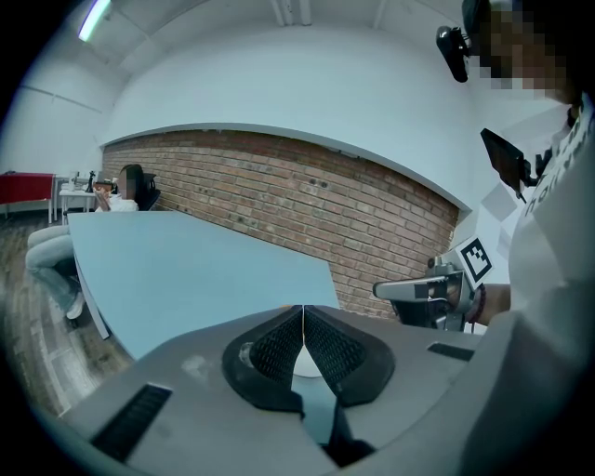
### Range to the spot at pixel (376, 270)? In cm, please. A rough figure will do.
84 cm

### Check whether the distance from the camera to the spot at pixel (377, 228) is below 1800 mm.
yes

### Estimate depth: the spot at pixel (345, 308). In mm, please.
894 mm

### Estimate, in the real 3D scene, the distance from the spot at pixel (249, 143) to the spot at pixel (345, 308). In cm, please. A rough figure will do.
131 cm

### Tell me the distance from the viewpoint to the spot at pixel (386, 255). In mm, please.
827 mm

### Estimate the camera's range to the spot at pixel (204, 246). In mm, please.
510 mm

